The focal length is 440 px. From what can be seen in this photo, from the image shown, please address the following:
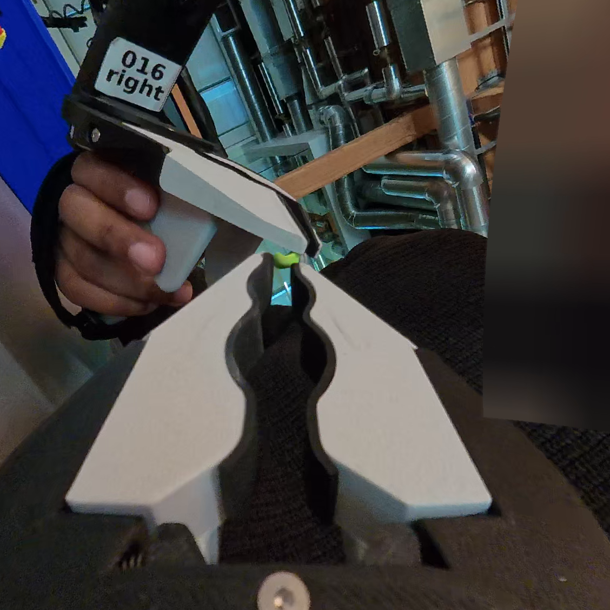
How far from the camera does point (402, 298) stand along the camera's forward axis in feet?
0.975

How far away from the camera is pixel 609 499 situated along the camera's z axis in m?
0.180

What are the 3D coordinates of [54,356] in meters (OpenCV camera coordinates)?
(-0.182, 0.037, 0.308)

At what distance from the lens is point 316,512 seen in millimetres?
81

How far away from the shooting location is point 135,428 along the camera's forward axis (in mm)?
75

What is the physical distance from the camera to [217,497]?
6.8 centimetres

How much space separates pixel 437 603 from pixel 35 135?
1.566 ft

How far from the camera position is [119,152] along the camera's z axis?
176 millimetres

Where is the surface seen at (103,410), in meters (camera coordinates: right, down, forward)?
(-0.037, 0.019, 0.078)

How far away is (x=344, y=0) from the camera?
3.932m

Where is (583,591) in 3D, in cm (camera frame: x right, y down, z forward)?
(3.5, 3.6, 5.6)

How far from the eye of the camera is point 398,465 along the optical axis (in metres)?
0.070

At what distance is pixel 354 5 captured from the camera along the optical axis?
384.7cm
